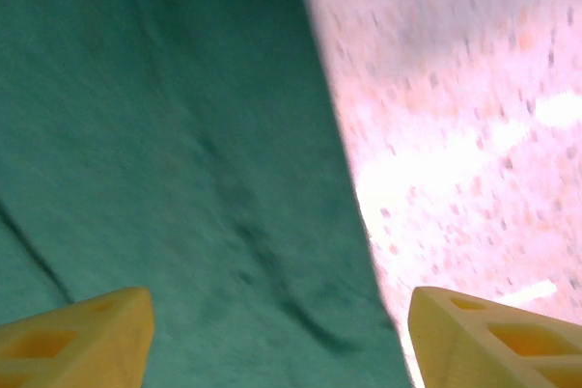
**Question:** How far would my fingertips travel in a straight line to get to the green cloth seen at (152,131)?
A. 0.740 metres
B. 0.107 metres
C. 0.203 metres
D. 0.388 metres
**Answer:** B

